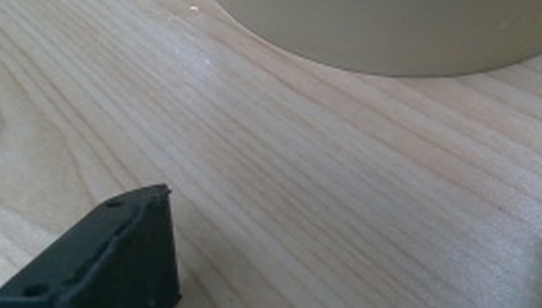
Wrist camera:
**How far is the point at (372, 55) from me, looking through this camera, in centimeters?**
Somewhere near 11.8 centimeters.

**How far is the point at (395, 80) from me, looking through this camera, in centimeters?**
Somewhere near 12.3 centimeters.

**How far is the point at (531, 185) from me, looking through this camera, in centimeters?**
Somewhere near 10.4 centimeters.

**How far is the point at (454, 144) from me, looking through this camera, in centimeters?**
Somewhere near 11.2 centimeters.

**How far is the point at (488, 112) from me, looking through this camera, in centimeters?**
Somewhere near 11.5 centimeters.

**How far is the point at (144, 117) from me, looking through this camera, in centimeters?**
Somewhere near 12.5 centimeters.

